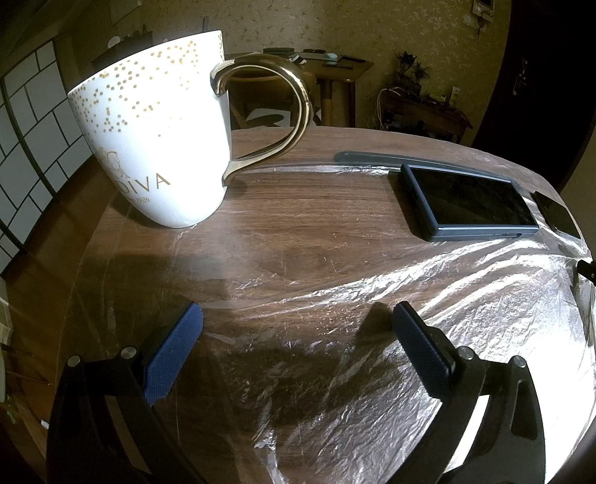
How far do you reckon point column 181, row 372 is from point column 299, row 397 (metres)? I get 0.059 metres.
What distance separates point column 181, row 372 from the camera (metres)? Its depth is about 0.089 metres.
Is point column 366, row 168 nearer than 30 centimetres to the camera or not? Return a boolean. True
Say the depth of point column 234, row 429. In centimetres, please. About 7.5 centimetres from the camera.
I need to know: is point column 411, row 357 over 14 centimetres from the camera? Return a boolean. False
